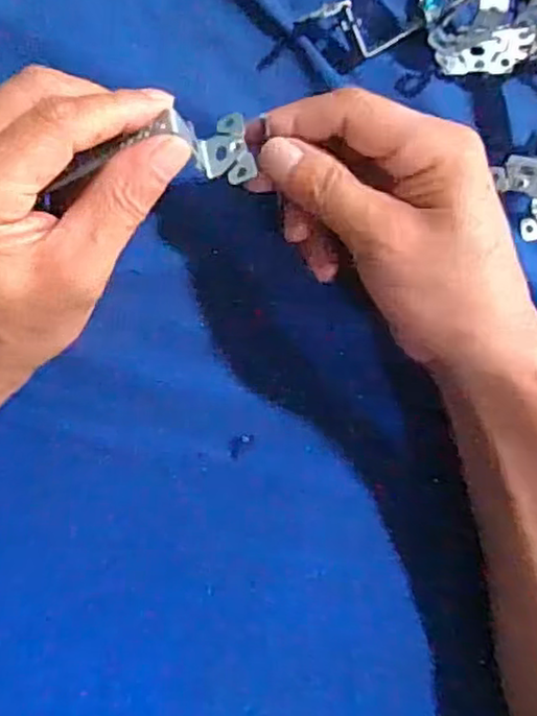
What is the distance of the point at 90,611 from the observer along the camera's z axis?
0.385 m

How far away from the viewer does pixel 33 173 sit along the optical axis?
21.9 centimetres

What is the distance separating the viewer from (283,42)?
0.321 m

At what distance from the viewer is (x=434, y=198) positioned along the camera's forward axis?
0.875 feet

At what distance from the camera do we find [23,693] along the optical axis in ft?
1.220

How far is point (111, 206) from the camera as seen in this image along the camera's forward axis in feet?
0.772

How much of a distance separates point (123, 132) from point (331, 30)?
14.6 centimetres

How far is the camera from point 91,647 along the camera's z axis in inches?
15.07

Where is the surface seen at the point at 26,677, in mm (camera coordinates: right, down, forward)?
(-125, 160, 374)

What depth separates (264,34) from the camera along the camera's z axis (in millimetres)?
321

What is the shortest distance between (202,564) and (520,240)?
23.3 cm

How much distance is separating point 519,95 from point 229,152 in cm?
17.4

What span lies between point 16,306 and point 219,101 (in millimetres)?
153

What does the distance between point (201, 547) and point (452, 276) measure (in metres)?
0.204

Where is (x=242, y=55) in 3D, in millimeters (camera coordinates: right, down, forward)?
(-13, -146, 322)

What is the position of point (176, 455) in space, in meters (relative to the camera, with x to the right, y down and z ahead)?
(-0.051, 0.050, 0.386)

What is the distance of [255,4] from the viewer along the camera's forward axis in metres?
0.318

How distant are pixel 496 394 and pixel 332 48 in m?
0.175
